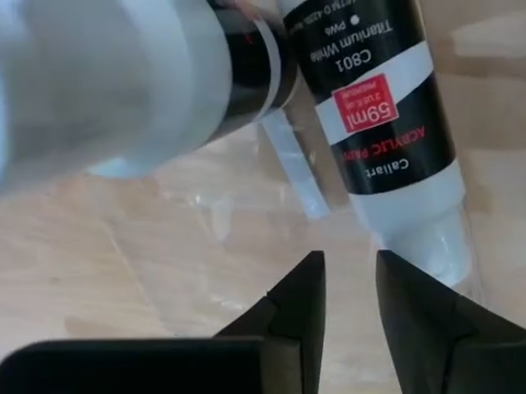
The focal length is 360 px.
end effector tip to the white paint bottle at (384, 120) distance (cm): 4.5
